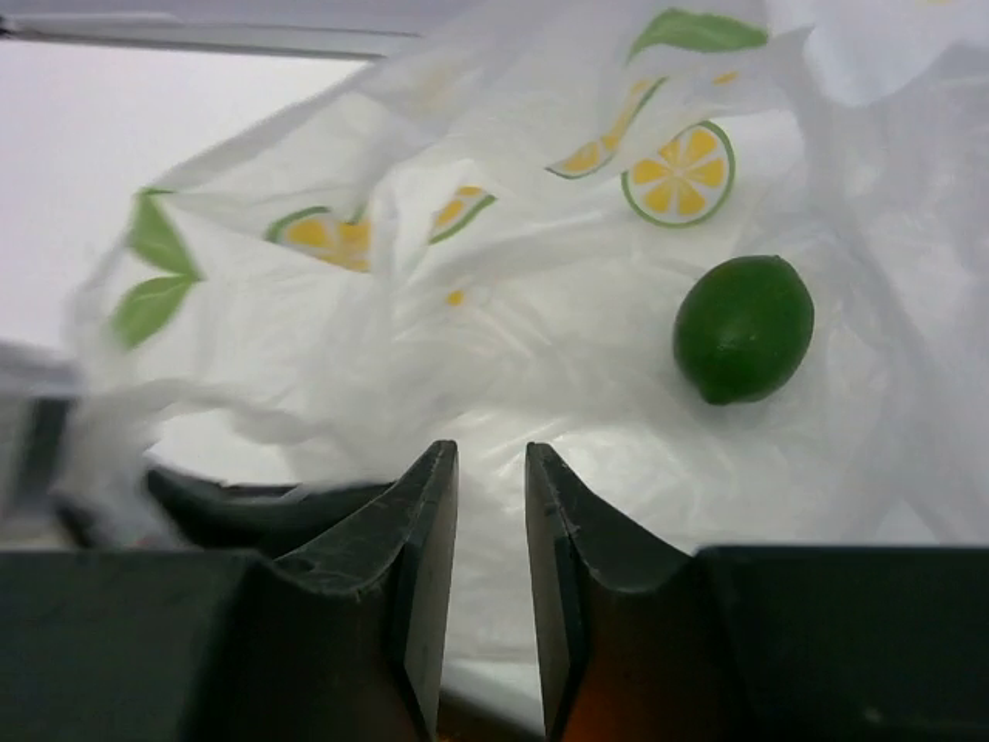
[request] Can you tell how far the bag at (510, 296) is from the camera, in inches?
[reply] 14.6 in
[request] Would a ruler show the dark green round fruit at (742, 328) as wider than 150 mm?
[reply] nope
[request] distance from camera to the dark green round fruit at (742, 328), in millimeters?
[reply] 295 mm
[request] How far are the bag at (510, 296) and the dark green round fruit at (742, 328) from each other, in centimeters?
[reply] 13.6 cm
